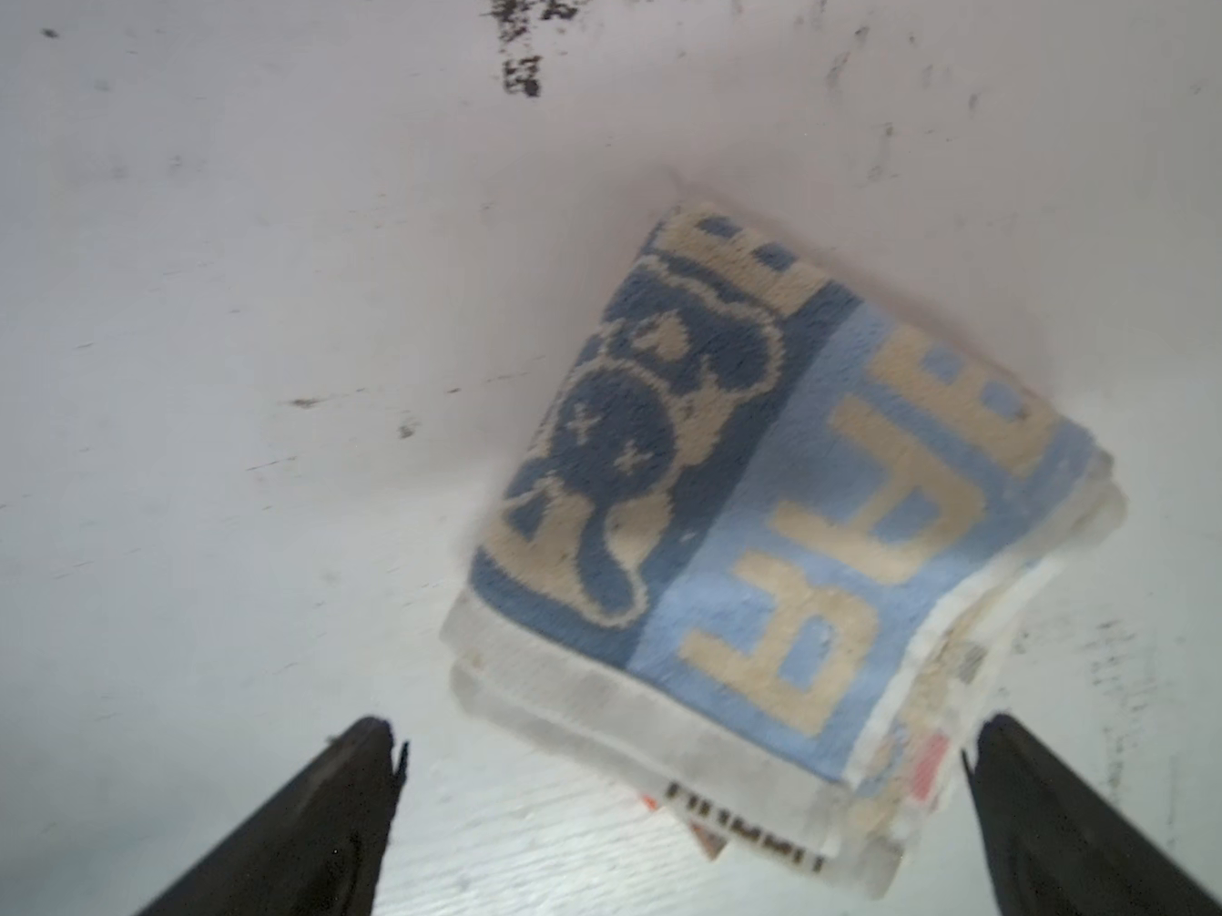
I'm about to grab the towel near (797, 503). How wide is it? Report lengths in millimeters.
Roughly 135 mm.
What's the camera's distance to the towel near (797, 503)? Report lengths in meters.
Estimated at 0.15 m.
